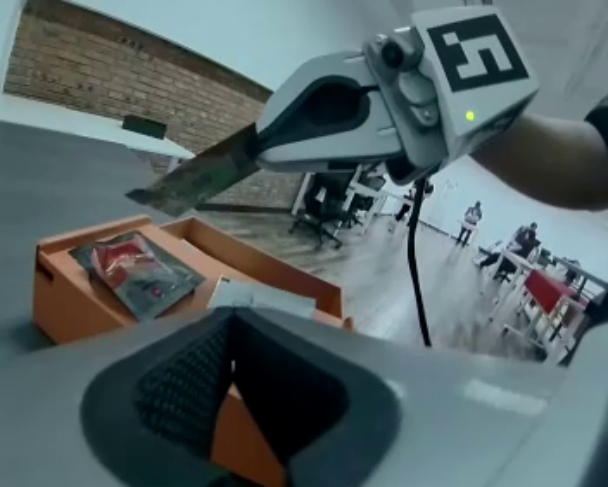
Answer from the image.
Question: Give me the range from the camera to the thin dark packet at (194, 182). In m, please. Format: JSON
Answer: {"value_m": 0.165}

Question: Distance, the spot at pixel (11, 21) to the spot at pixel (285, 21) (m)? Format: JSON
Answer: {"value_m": 2.193}

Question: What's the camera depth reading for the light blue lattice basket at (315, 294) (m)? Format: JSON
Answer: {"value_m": null}

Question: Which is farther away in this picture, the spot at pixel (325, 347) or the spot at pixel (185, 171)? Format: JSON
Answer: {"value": "spot at pixel (185, 171)"}

